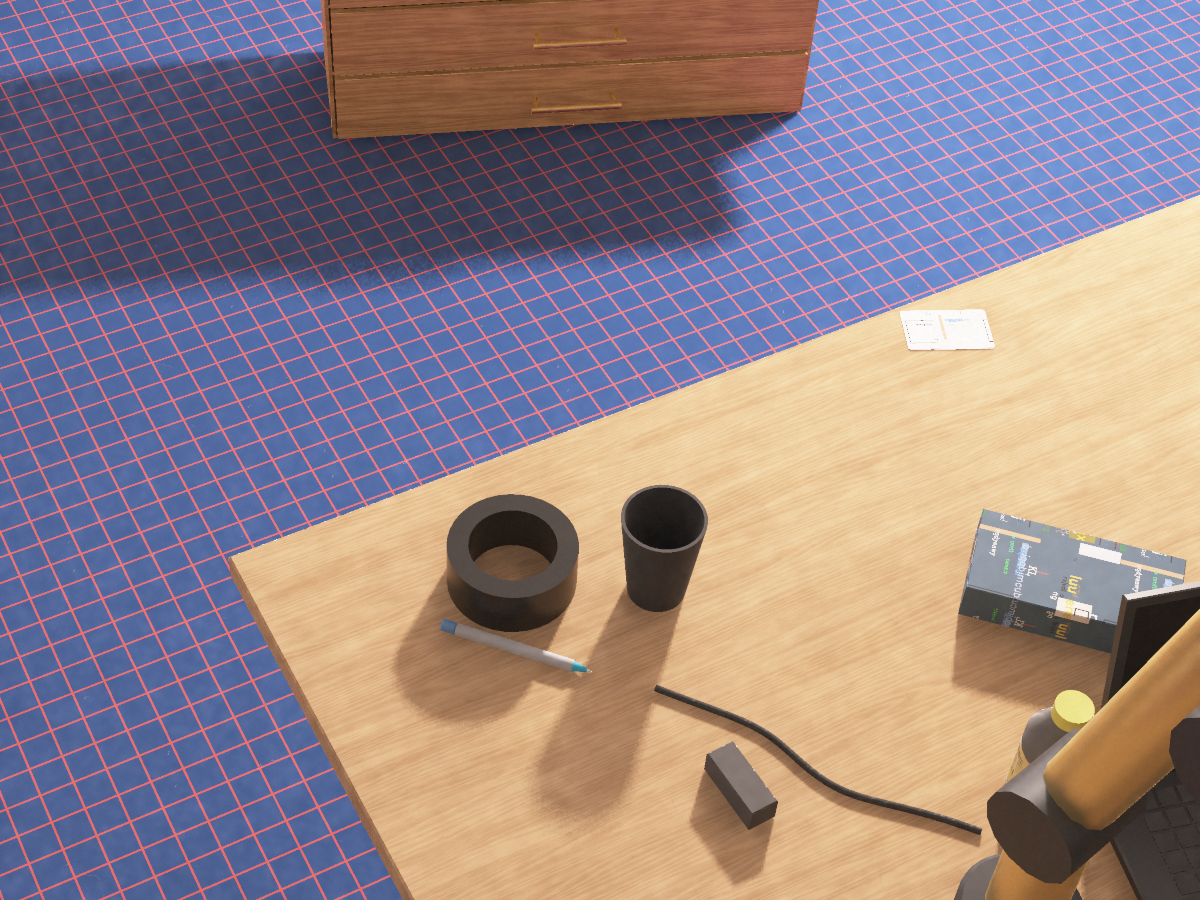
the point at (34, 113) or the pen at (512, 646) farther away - the point at (34, 113)
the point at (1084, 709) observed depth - 5 feet
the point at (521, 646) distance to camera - 6 feet
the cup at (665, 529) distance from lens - 6 feet
